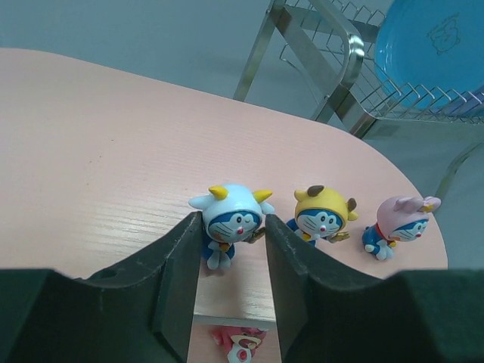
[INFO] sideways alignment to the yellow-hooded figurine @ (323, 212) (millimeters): right by 47
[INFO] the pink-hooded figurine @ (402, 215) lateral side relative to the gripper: right
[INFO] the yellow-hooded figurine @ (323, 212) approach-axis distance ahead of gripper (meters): 0.007
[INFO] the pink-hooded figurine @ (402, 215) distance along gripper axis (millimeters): 15
